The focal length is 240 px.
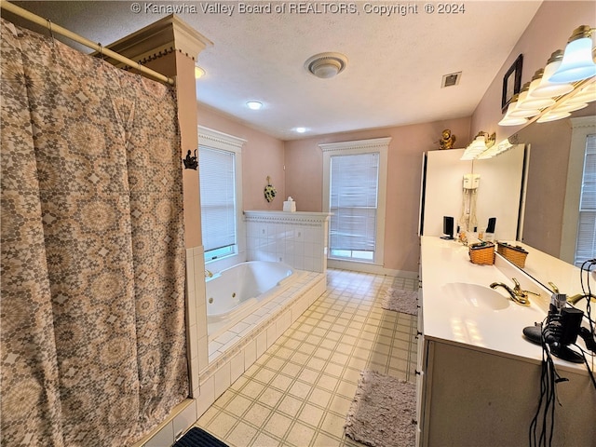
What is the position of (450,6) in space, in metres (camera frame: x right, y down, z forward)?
(0.87, -1.23, 1.34)

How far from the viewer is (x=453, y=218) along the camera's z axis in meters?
2.85

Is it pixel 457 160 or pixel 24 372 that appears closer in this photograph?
pixel 24 372

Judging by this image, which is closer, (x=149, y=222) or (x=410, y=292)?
(x=149, y=222)

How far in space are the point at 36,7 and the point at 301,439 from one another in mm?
2825

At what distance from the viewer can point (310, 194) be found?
4.38m

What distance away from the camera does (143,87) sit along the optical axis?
111 centimetres

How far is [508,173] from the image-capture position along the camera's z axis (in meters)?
1.75

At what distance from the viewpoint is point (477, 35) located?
5.14ft

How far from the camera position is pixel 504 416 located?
2.74ft

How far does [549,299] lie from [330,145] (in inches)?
137

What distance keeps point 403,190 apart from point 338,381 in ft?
9.63

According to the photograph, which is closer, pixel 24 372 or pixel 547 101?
pixel 24 372

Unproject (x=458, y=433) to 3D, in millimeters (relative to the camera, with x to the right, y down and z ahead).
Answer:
(615, 804, 904)

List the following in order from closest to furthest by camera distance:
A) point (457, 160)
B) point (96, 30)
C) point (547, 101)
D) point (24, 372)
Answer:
point (24, 372), point (547, 101), point (96, 30), point (457, 160)

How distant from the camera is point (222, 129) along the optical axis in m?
3.14

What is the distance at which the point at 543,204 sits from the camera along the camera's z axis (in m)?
1.17

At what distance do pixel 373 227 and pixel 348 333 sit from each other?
2.12m

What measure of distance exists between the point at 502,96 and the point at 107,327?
2.98 m

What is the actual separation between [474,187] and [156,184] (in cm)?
309

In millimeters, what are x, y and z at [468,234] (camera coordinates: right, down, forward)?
(1813, 114, 2506)

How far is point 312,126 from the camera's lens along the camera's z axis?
142 inches

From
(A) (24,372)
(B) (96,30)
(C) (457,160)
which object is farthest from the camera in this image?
(C) (457,160)
